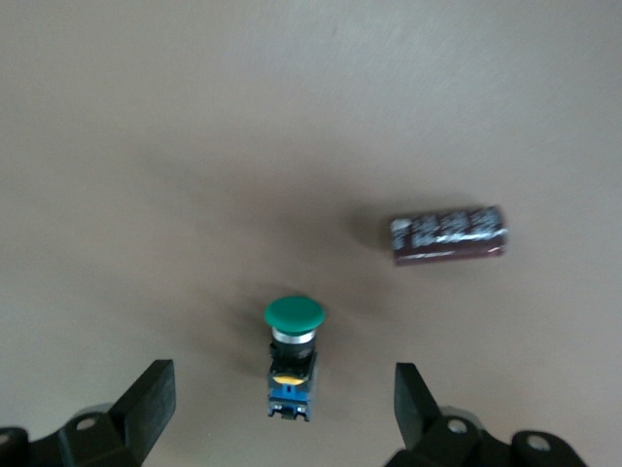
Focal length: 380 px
Robot self-check: advance 29 millimeters in gripper direction; still short of the dark stubby cylinder at column 461, row 233?
yes
How big is the sideways gap from the hand to the dark stubby cylinder at column 461, row 233, and which way? Roughly is fine. Reply in plain English.
In the left-right direction, the dark stubby cylinder at column 461, row 233 is displaced from the claw by 93 millimeters right.
